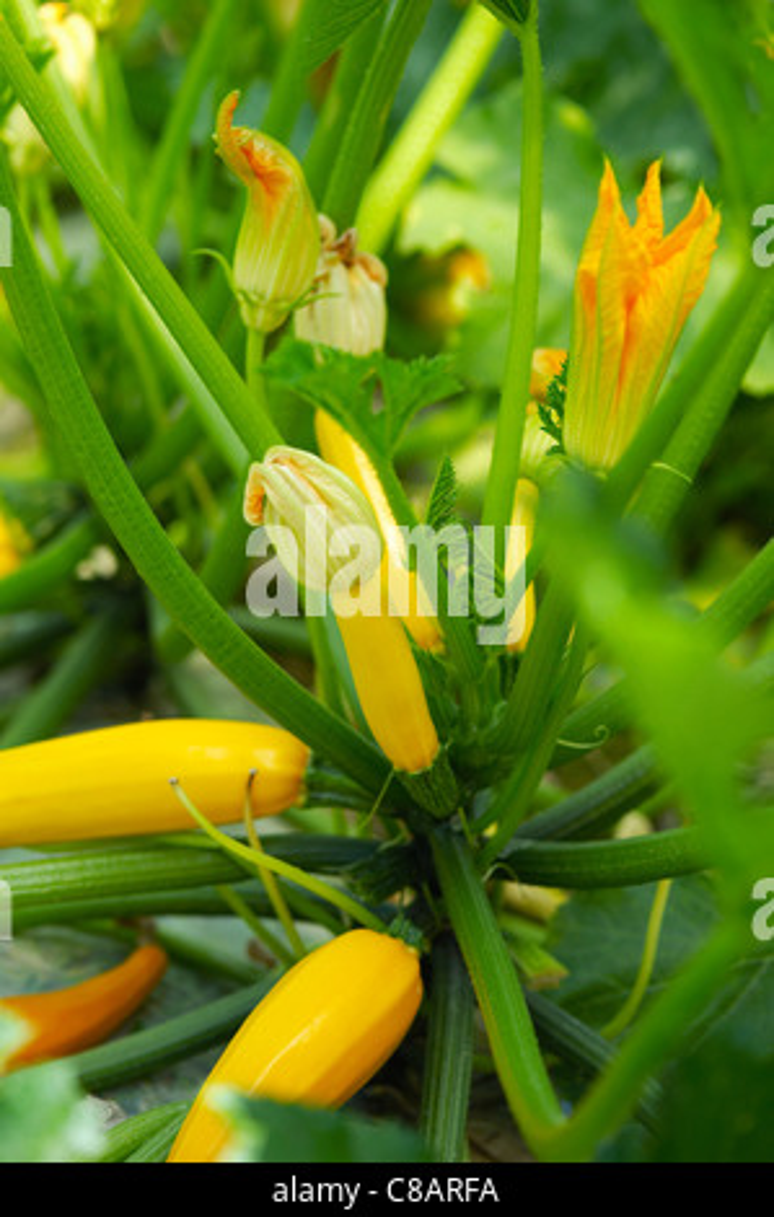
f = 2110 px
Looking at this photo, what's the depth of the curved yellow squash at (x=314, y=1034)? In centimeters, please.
90.4 cm

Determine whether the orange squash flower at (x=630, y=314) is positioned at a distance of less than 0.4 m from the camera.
nope

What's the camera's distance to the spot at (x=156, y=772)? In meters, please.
0.985 m

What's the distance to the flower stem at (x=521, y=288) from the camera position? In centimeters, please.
91.4 cm

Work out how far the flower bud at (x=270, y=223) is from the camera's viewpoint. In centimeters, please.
94.9 cm

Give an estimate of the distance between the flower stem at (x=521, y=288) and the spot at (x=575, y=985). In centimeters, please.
36.8 cm

